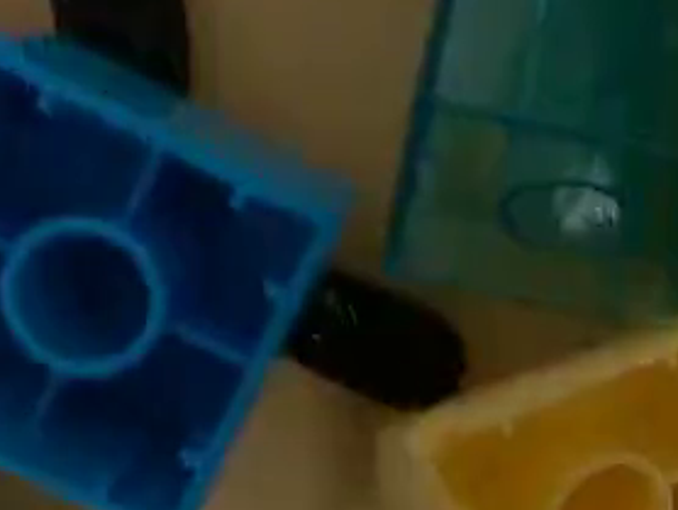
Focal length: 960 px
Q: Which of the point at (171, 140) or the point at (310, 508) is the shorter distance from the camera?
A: the point at (171, 140)
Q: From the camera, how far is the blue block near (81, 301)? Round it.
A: 9 cm
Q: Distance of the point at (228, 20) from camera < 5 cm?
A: no
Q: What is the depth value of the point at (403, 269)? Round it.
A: 10 cm
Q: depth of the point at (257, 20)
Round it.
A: 10 cm
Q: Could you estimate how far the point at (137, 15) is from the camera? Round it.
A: 10 cm
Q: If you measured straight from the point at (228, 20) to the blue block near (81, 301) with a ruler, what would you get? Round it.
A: 3 cm
